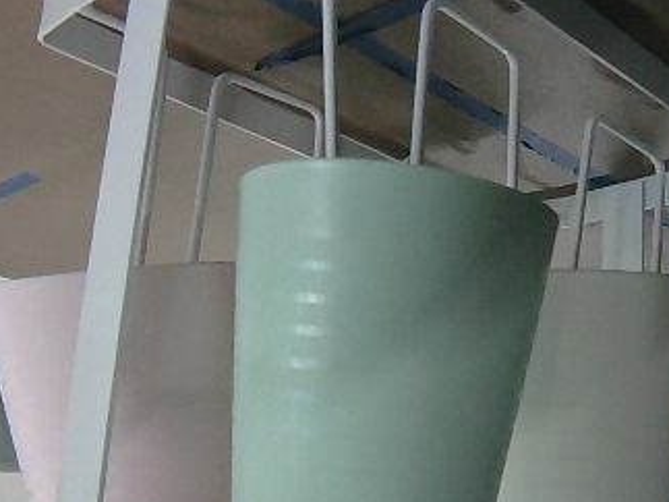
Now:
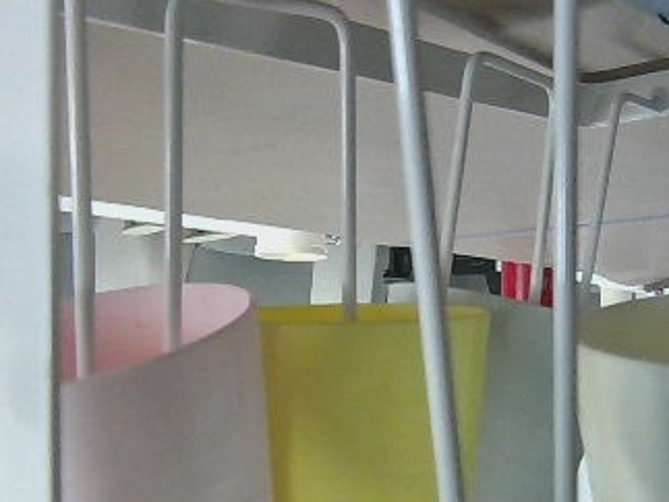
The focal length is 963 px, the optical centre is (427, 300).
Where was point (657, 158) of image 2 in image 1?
hidden
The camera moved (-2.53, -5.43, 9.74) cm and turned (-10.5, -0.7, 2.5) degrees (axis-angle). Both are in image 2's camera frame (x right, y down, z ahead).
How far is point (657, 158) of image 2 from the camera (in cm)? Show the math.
In image 1: hidden, so can't triangulate
Depth ≈ 43.6 cm
